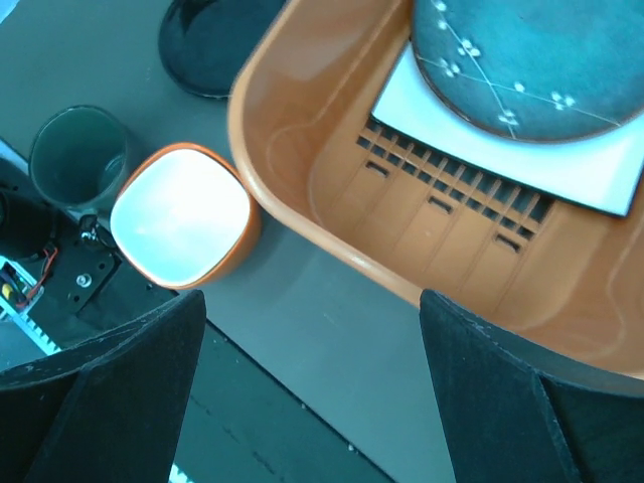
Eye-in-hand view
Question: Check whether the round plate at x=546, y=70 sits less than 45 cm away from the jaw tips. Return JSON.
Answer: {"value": true}

